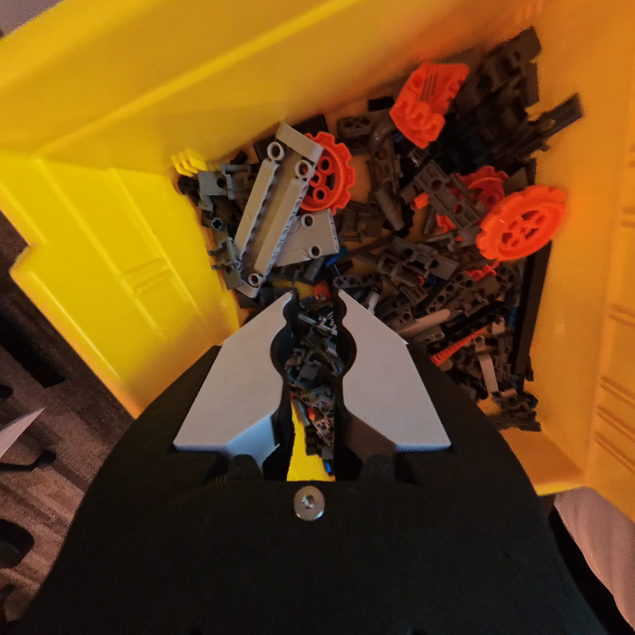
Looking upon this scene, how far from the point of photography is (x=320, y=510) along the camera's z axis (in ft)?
0.16

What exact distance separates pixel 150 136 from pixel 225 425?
10.2 cm

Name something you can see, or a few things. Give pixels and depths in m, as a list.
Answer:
- long light grey beam (271,220): 0.144 m
- yellow bin (120,172): 0.109 m

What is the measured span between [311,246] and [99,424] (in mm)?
1526

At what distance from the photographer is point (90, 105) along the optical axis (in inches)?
2.74

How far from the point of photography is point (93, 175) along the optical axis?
0.323 ft

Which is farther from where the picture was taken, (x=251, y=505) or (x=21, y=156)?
(x=21, y=156)

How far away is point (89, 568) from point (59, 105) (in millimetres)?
100

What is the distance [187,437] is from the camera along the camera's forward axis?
6.6cm

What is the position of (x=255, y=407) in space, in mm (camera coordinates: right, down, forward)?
(-17, 25, 73)

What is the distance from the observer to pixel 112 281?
0.10 metres

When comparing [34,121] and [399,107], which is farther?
[399,107]

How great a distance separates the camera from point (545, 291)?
164 millimetres

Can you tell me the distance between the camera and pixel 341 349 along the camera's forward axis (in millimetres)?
106

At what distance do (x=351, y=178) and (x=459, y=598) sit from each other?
14.6 cm

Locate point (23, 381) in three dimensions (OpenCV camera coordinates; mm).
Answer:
(-1203, 263, 1089)

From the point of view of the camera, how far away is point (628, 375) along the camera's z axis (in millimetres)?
135
